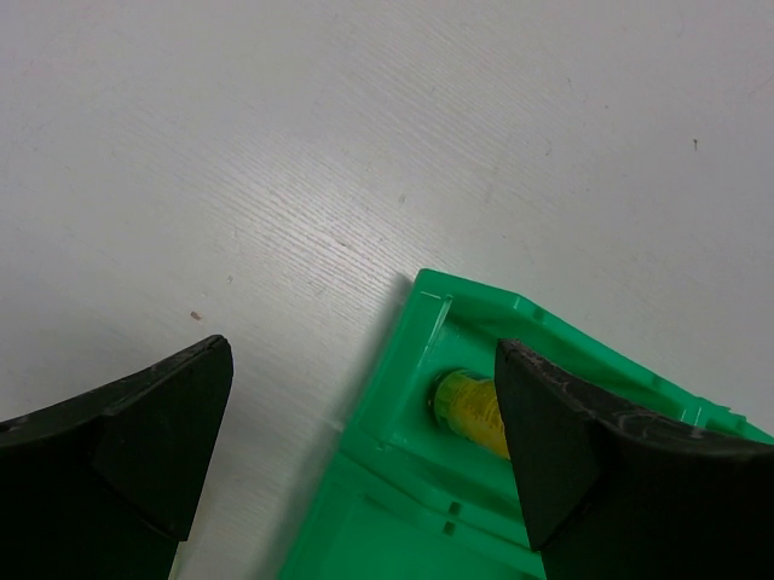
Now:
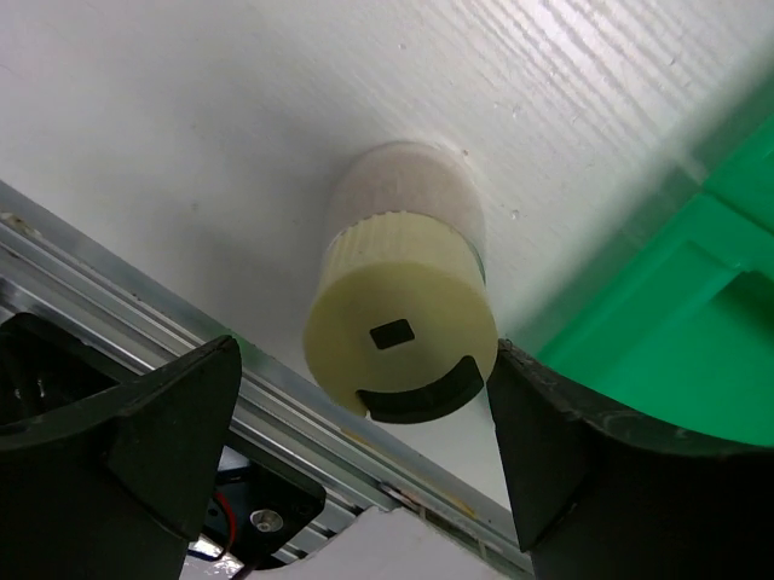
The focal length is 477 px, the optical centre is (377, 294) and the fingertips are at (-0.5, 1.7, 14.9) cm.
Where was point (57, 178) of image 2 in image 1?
out of view
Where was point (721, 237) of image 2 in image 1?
[347, 476]
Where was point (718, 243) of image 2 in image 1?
[347, 480]
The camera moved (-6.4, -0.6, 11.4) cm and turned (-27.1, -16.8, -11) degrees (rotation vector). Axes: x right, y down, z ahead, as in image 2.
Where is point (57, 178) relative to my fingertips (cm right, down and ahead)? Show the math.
Same point in image 1: out of view, so can't triangulate
Estimated depth ≈ 20.8 cm
Right of the camera ≈ -14.2 cm
Down from the camera ≈ -5.2 cm
From the fingertips = (right, down, depth) − fingertips = (-14.2, -5.2, 20.8) − (-0.5, 1.7, 14.9) = (-13.7, -6.9, 5.9) cm
Between the fingers? no
